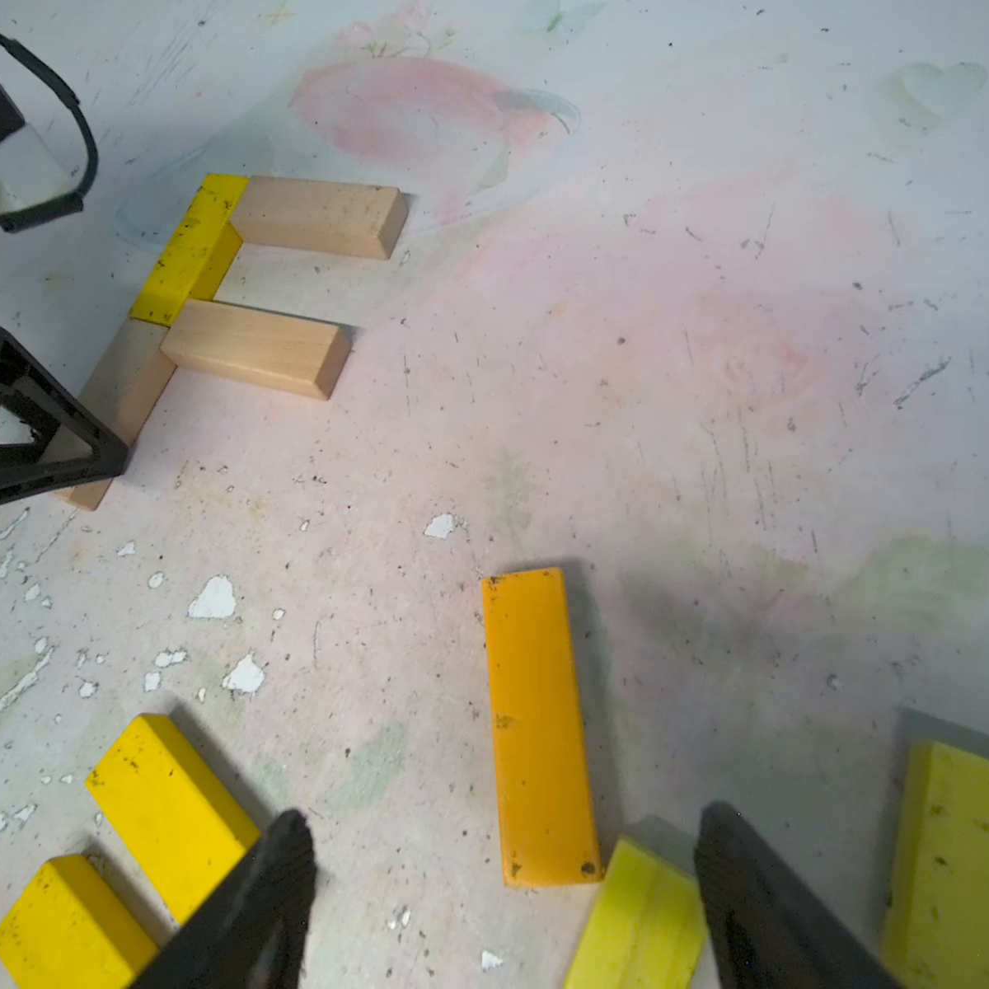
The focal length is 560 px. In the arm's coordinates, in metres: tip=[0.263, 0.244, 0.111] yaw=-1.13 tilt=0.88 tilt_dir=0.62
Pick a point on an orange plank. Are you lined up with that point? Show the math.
Orange plank: pixel (540, 728)
Spot straight below the gripper: (549, 799)
Error right in the picture ≈ -0.003 m
Error up in the picture ≈ 0.019 m
Picture right, in the arm's axes = (cos(yaw), sin(yaw)) = (cos(-1.13), sin(-1.13)) = (0.427, -0.904)
Picture up, in the arm's axes = (-sin(yaw), cos(yaw)) = (0.904, 0.427)
Move = error right * picture right + error up * picture up = -0.003 * (0.427, -0.904) + 0.019 * (0.904, 0.427) = (0.016, 0.011) m
Goal = tip + move = (0.263, 0.244) + (0.016, 0.011) = (0.279, 0.255) m
Distance to move = sqrt(0.016^2 + 0.011^2) = 0.019 m
Lined up (within 0.02 m)? 0.019 < 0.02, so yes
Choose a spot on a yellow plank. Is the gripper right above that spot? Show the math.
Yellow plank: pixel (192, 247)
Spot straight below the gripper: (549, 799)
Error right in the picture ≈ -0.179 m
Error up in the picture ≈ 0.240 m
Picture right, in the arm's axes = (cos(yaw), sin(yaw)) = (cos(-1.13), sin(-1.13)) = (0.427, -0.904)
Picture up, in the arm's axes = (-sin(yaw), cos(yaw)) = (0.904, 0.427)
Move = error right * picture right + error up * picture up = -0.179 * (0.427, -0.904) + 0.240 * (0.904, 0.427) = (0.141, 0.264) m
Goal = tip + move = (0.263, 0.244) + (0.141, 0.264) = (0.404, 0.508) m
Distance to move = sqrt(0.141^2 + 0.264^2) = 0.299 m
Lined up (within 0.02 m)? 0.299 >= 0.02, so no
